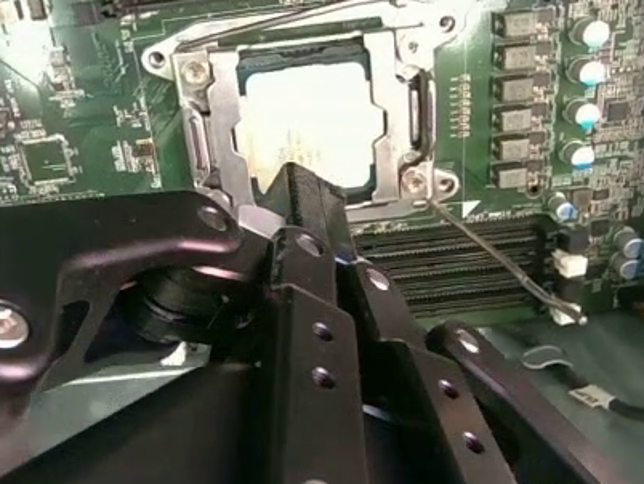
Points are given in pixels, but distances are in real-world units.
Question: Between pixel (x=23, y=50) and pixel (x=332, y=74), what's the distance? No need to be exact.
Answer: Close to 10 cm.

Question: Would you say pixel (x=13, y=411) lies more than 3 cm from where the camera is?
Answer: Yes

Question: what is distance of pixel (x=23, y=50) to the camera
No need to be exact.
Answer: Around 20 cm.

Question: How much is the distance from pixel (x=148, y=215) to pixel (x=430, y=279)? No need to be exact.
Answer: It comes to 17 cm.

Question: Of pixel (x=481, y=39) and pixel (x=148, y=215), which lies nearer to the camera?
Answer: Pixel (x=148, y=215) is the nearer one.

